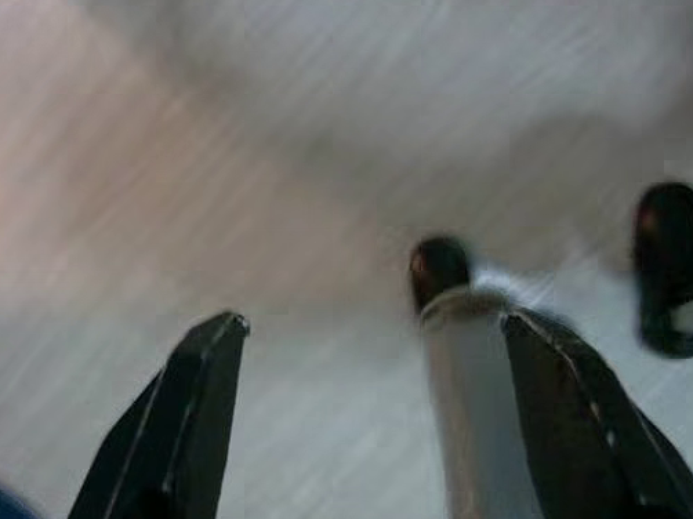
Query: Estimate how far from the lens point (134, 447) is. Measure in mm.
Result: I'd estimate 73 millimeters.
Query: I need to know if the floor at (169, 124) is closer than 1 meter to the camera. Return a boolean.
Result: True
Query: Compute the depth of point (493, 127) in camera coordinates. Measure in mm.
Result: Roughly 570 millimeters.
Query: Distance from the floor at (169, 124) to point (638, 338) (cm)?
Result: Straight line: 54.3 centimeters.
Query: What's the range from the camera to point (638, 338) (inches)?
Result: 23.9 inches from the camera.
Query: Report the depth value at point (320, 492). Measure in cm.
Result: Roughly 62.4 centimeters from the viewpoint.
